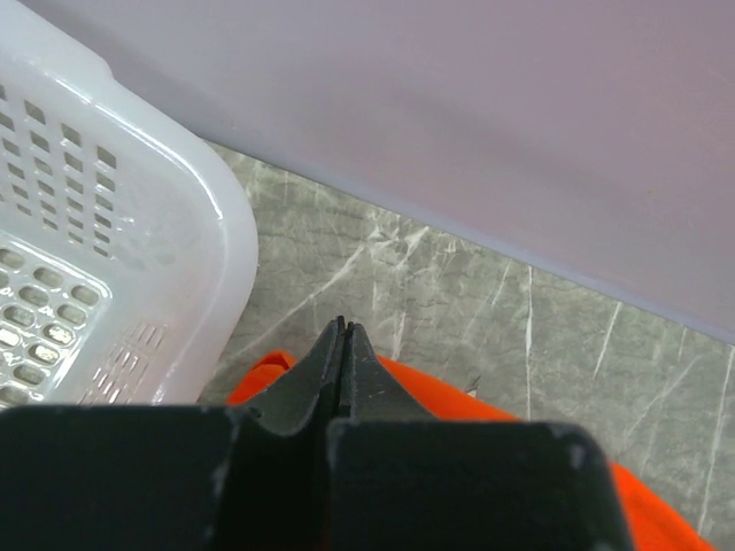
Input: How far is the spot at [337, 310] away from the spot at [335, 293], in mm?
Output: 10
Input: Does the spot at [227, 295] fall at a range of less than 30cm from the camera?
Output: yep
